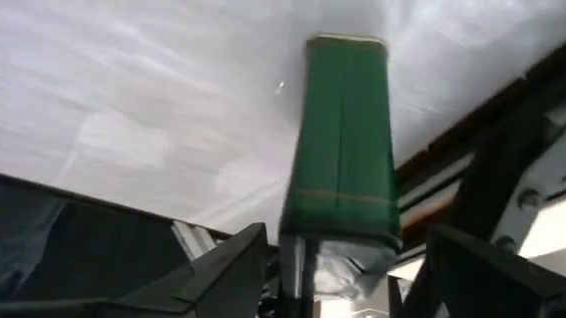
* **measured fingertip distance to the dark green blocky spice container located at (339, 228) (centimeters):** 3
